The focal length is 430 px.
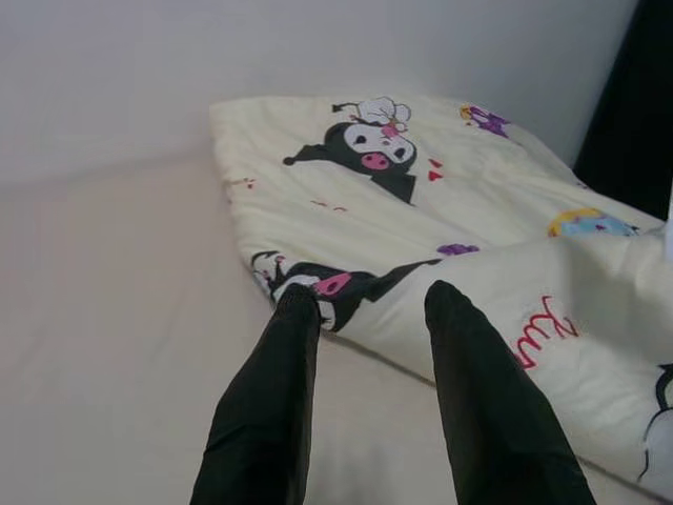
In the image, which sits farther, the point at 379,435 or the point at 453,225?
the point at 453,225

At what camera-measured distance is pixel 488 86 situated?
889mm

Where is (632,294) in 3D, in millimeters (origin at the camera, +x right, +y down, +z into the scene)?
(277, 40, 401)

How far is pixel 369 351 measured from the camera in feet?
1.512

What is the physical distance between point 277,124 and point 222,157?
10.7 centimetres

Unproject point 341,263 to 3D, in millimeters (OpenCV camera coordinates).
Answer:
(3, 13, 472)

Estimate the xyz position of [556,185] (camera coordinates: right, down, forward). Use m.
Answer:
(0.317, -0.096, 0.620)

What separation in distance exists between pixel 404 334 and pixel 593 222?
1.115 feet

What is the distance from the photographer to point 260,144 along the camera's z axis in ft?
2.147

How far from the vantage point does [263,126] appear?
2.223 ft

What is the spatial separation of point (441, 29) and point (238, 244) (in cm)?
57.2

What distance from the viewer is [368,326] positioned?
40.6 cm

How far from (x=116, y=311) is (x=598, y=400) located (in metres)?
0.500

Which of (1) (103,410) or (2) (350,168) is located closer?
(1) (103,410)

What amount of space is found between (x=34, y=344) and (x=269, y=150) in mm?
386

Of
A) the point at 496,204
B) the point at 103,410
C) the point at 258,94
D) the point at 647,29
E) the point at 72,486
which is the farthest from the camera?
the point at 647,29

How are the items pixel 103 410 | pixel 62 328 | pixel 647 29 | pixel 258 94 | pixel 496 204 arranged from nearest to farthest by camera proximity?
pixel 103 410 → pixel 62 328 → pixel 496 204 → pixel 258 94 → pixel 647 29

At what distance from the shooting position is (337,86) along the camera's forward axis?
2.556 feet

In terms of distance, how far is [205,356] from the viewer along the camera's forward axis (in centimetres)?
46.0

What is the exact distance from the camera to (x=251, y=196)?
56.3 centimetres

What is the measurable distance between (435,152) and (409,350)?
1.208 feet

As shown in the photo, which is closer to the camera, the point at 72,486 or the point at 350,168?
the point at 72,486

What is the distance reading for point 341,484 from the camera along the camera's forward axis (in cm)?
36.8
